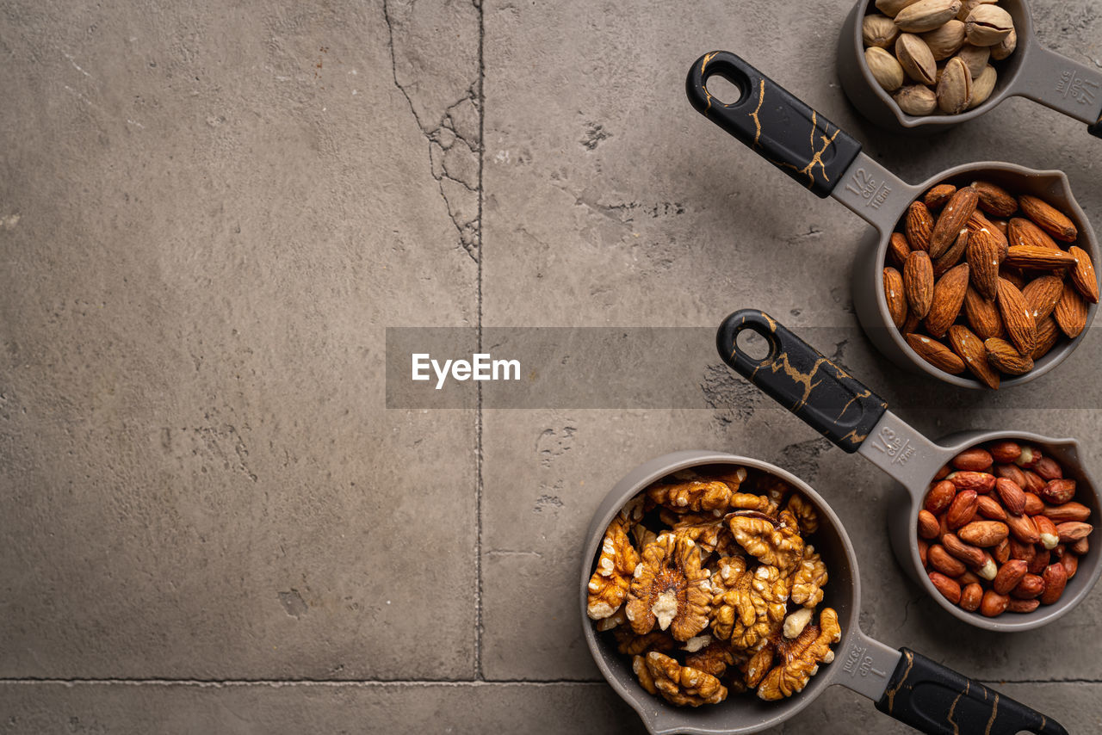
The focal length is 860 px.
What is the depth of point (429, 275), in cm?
34.1
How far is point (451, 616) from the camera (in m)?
0.338
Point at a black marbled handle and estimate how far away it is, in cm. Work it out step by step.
Location: (774, 121)
Endpoints: (692, 66), (845, 172)
Apparent size = √((845 − 692)² + (172 − 66)²) = 186 px
Actual size ≈ 6.5 cm
Distance from the camera = focal length × actual size ÷ apparent size = 860 × 6.5 ÷ 186 = 30.1 cm
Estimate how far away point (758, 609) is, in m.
0.293
